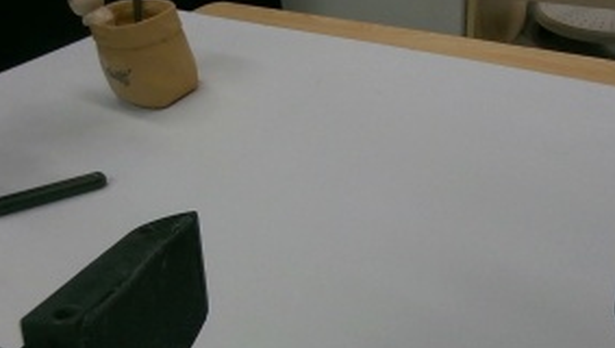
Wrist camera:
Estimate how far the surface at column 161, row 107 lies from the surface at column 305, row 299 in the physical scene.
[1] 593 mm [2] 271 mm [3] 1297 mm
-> 2
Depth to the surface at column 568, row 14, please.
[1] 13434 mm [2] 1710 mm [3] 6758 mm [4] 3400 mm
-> 2
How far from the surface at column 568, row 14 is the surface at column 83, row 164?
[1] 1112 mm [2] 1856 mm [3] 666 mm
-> 2
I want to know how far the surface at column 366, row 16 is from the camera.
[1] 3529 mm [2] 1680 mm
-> 2
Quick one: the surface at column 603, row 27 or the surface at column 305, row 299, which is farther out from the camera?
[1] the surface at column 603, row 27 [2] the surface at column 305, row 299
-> 1
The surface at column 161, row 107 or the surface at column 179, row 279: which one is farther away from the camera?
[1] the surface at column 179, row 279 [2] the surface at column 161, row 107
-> 2
